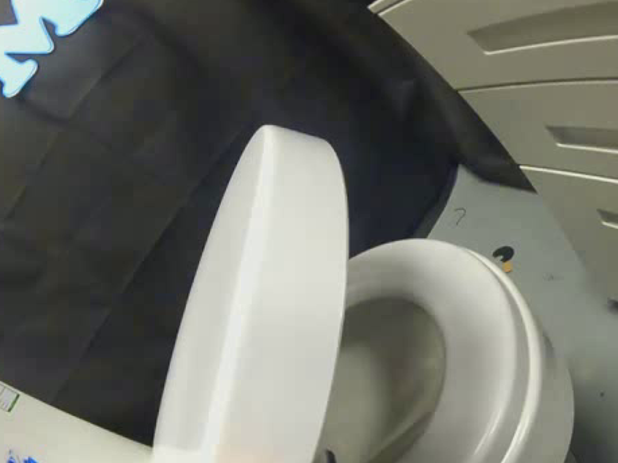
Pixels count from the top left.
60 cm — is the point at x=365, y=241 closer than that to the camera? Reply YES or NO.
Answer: NO
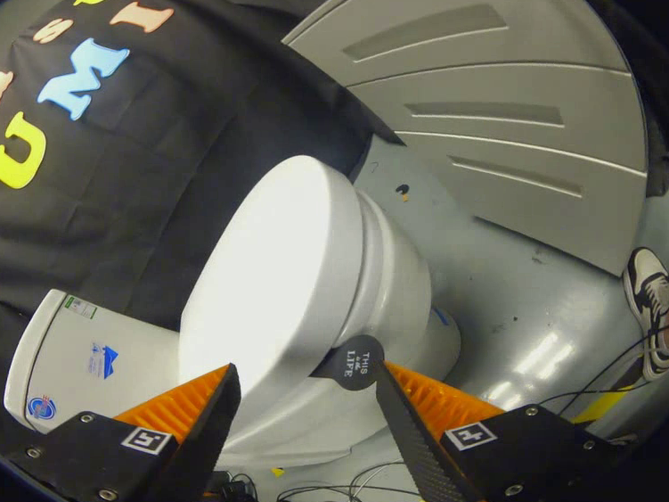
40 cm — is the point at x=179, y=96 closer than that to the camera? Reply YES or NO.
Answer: NO
